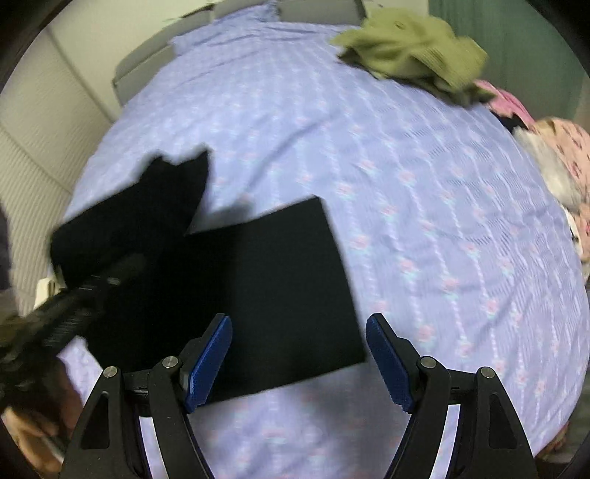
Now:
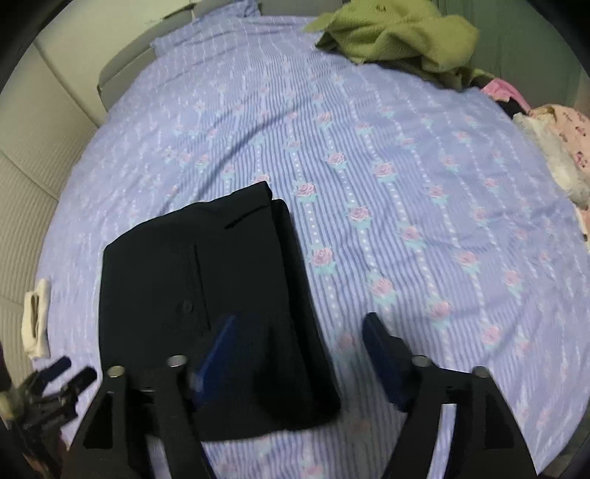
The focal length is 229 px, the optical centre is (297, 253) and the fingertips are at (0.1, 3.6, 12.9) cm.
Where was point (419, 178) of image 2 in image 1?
[433, 184]
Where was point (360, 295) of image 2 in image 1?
[390, 271]
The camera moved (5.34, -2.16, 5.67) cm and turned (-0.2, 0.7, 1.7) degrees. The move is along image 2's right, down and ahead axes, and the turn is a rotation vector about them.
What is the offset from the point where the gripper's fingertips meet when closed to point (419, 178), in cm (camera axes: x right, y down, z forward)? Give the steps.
Match in image 1: (433, 184)
Lens distortion: too large to triangulate
Depth by eye ≈ 23.7 cm
Right of the camera ≈ 14.7 cm
Down from the camera ≈ -9.0 cm
From the fingertips = (right, down, depth) − fingertips = (14.7, -9.0, 23.7) − (0.1, 3.6, 12.9) = (14.6, -12.6, 10.8) cm
Between the fingers? no
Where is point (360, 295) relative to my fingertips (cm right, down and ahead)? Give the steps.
Match in image 1: (390, 271)
Lens distortion: too large to triangulate
Depth by eye ≈ 20.9 cm
Right of the camera ≈ 6.0 cm
Down from the camera ≈ 4.1 cm
From the fingertips = (right, down, depth) − fingertips = (6.0, 4.1, 20.9) − (0.1, 3.6, 12.9) = (5.9, 0.5, 8.0) cm
Between the fingers? no
